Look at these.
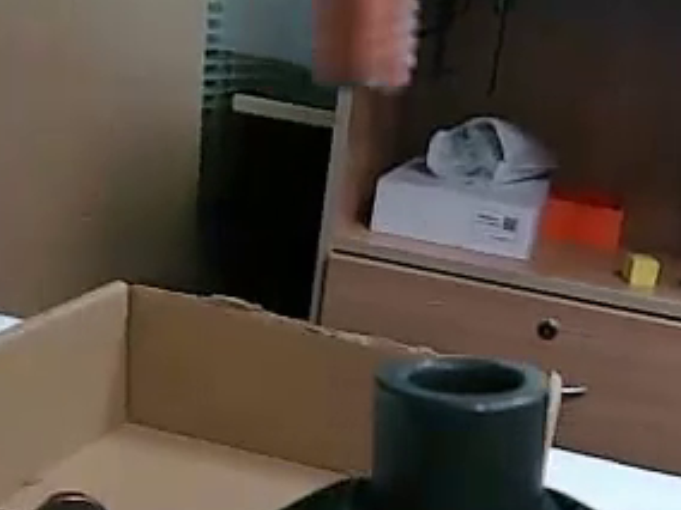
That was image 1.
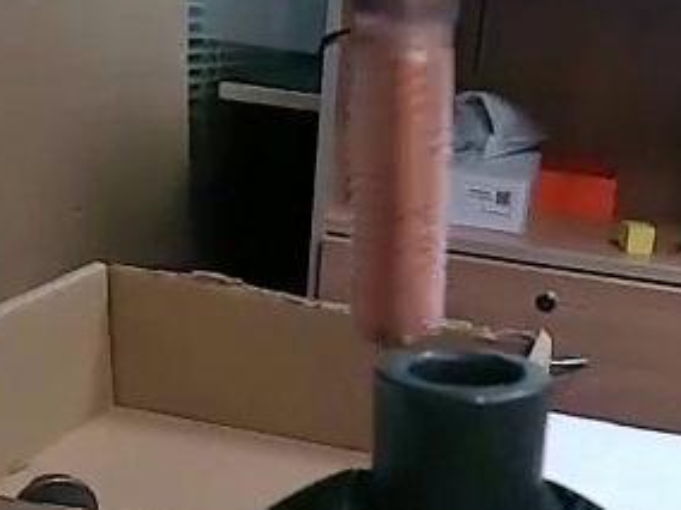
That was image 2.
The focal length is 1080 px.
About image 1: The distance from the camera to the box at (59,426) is 1.1 ft.
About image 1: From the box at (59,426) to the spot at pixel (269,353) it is 0.2 ft.
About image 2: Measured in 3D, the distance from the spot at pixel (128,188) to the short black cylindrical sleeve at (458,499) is 4.5 ft.
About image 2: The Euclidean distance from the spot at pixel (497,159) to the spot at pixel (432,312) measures 3.9 ft.
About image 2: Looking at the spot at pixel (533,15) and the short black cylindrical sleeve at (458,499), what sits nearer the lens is the short black cylindrical sleeve at (458,499).
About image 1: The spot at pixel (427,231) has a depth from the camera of 4.1 ft.
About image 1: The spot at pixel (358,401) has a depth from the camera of 1.2 ft.
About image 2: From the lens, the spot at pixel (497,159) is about 4.2 ft away.
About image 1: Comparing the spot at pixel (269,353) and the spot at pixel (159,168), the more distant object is the spot at pixel (159,168).
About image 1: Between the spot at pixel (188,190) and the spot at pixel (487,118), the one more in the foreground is the spot at pixel (487,118).
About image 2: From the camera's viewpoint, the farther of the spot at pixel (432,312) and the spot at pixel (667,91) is the spot at pixel (667,91).
